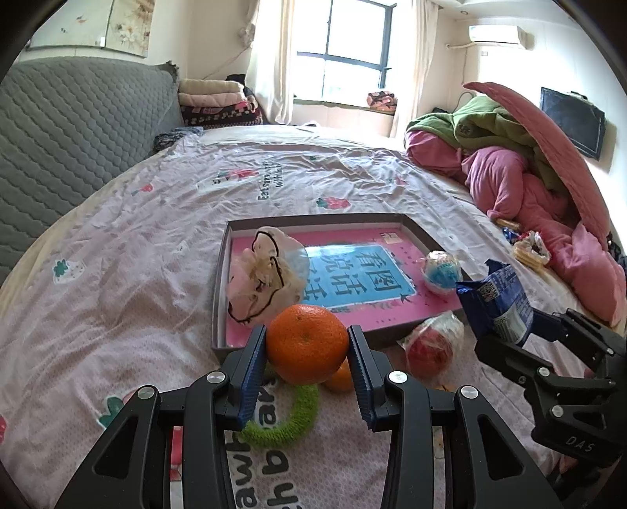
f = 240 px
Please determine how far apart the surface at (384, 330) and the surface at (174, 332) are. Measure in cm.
21 cm.

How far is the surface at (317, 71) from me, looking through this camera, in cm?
252 cm.

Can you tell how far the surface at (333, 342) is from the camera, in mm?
103 mm.

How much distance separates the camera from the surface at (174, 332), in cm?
22 cm.

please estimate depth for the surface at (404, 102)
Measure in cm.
227 cm.

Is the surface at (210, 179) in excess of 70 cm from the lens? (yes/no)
No.

